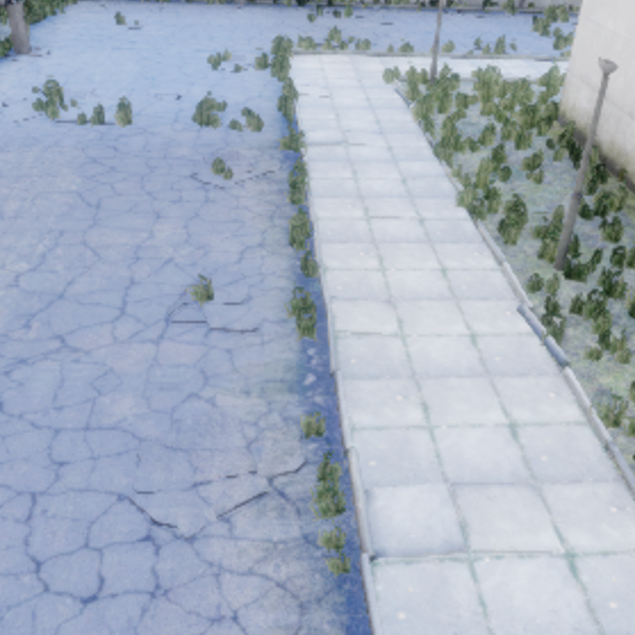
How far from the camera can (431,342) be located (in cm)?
1025

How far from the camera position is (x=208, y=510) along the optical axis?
7.44 metres

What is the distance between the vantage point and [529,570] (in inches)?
271

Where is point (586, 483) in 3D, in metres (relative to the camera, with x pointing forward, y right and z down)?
(7.92, 3.00, 1.87)

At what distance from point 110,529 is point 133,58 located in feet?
63.9

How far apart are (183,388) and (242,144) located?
9175mm

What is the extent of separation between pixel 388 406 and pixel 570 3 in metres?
31.1

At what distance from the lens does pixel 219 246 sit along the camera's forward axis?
495 inches

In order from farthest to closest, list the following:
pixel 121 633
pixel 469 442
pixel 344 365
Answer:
pixel 344 365
pixel 469 442
pixel 121 633

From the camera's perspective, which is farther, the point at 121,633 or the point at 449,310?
the point at 449,310

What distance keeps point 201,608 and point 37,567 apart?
1644 mm

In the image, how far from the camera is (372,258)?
1240 centimetres

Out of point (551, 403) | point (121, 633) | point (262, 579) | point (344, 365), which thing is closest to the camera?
point (121, 633)

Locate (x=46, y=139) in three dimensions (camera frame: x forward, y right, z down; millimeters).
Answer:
(16789, -6038, -3904)

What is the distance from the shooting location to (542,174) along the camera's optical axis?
611 inches

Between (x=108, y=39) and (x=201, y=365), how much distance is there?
19.4m

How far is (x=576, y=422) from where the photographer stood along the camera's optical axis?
883cm

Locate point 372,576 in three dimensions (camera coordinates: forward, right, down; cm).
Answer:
(660, 51, 243)

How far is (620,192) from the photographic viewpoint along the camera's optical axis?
14276 mm

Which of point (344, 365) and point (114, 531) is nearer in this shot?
point (114, 531)

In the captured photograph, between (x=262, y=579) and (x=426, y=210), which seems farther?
(x=426, y=210)

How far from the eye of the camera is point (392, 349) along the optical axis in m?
10.1

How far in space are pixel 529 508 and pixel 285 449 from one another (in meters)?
2.74
